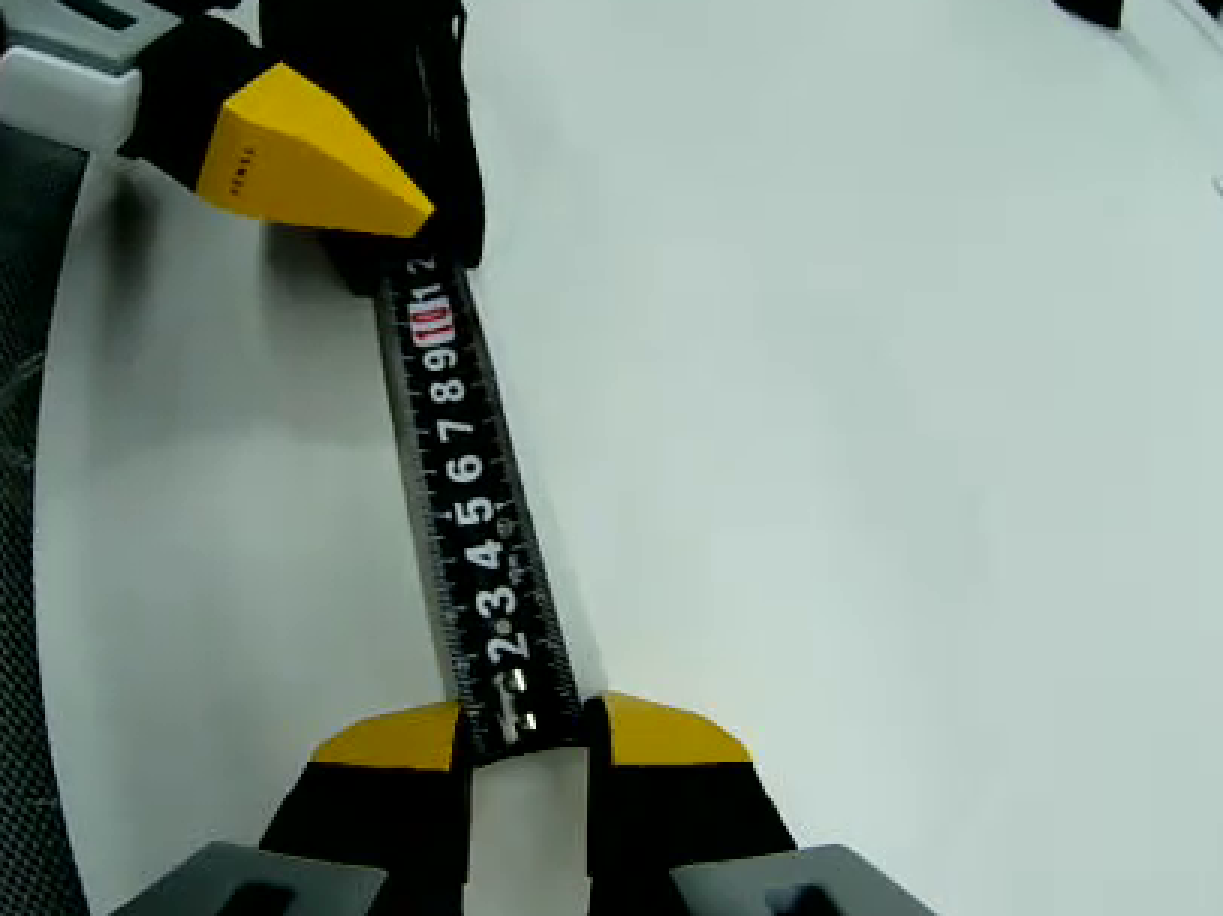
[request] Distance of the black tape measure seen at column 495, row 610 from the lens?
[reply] 11.2 cm
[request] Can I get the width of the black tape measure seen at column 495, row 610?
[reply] 2.3 cm
